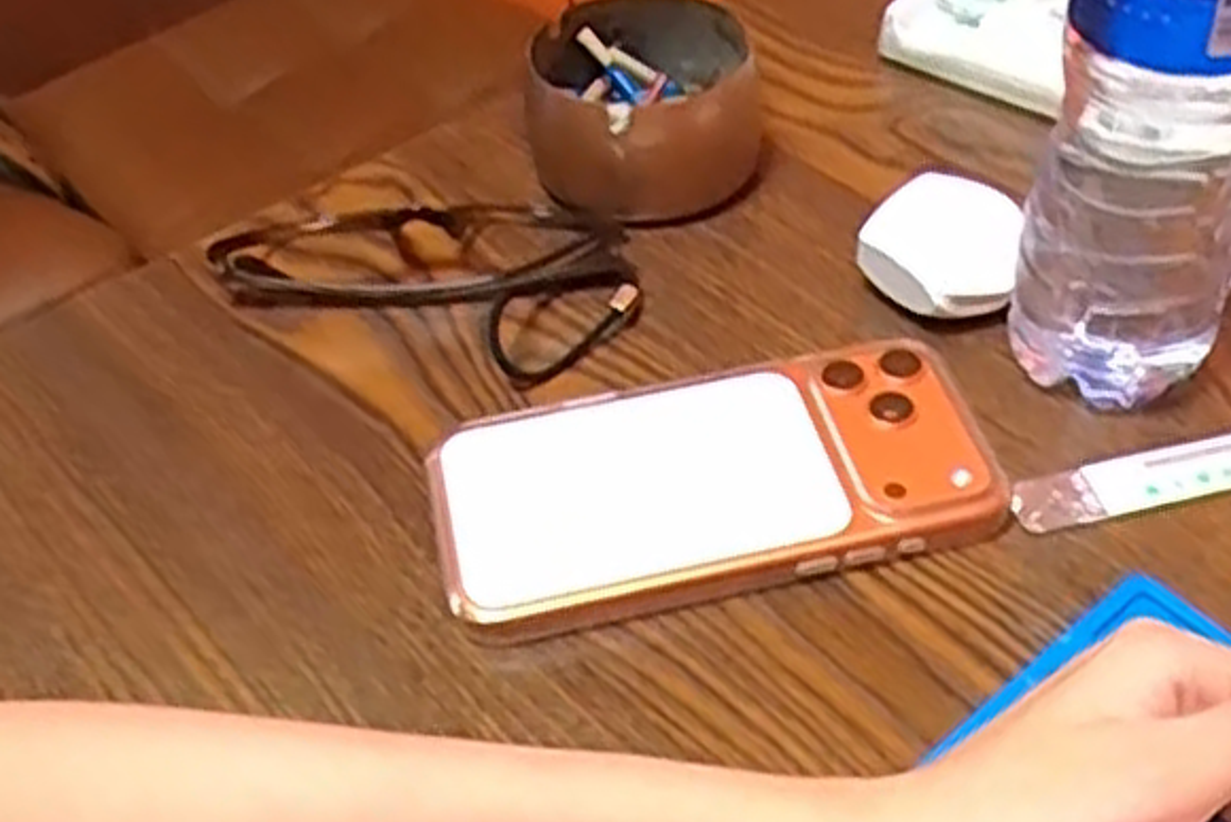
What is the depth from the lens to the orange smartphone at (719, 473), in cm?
41.7
